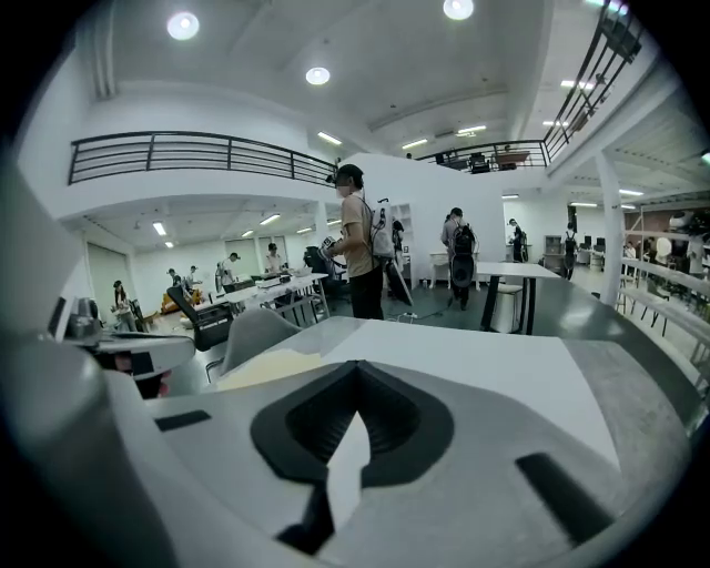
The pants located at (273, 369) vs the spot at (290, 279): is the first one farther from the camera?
no

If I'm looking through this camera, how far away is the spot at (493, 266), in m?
1.393 metres

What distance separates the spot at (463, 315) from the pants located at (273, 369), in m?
2.374 metres

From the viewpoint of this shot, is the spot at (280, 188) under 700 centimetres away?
yes

